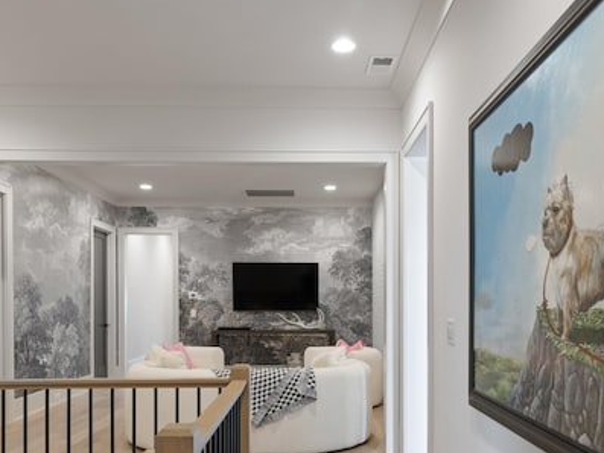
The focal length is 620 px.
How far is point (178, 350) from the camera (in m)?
5.74
